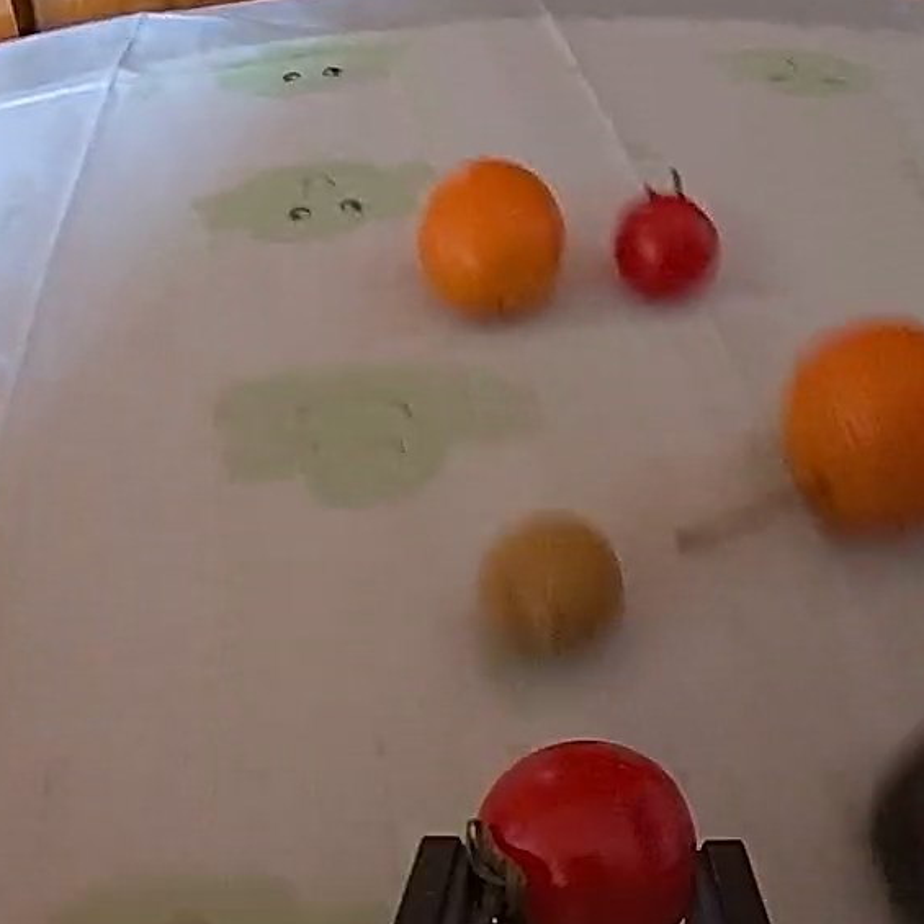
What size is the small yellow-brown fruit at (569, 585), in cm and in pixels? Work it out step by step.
True size ~ 2.3 cm
Edge pixels: (479, 585), (622, 585)
Size in the image = 622 - 479 = 143 px
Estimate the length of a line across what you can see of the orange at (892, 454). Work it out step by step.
True size ~ 4.0 cm
Edge pixels: (859, 322), (910, 527)
Size in the image = sqrt((910 - 859)**2 + (527 - 322)**2) = 211 px
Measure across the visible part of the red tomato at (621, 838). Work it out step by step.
True size ~ 2.2 cm
Edge pixels: (509, 884), (688, 812)
Size in the image = sqrt((688 - 509)**2 + (884 - 812)**2) = 193 px
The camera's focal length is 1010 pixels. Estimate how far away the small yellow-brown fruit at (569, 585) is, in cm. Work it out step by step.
Depth = focal length * true size / size in the image = 1010 * 2.3 / 143 = 16.2 cm
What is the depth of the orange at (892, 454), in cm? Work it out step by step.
Depth = focal length * true size / size in the image = 1010 * 4.0 / 211 = 19.1 cm
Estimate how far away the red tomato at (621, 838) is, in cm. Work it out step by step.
Depth = focal length * true size / size in the image = 1010 * 2.2 / 193 = 11.5 cm
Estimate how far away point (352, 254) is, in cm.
24.5
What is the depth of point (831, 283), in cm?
25.2
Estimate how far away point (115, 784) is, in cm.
15.2
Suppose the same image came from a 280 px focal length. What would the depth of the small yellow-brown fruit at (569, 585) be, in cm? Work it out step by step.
Depth = focal length * true size / size in the image = 280 * 2.3 / 143 = 4.5 cm
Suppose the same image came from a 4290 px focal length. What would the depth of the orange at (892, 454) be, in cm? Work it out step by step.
Depth = focal length * true size / size in the image = 4290 * 4.0 / 211 = 81.3 cm
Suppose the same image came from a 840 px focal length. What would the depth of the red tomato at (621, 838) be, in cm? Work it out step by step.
Depth = focal length * true size / size in the image = 840 * 2.2 / 193 = 9.6 cm
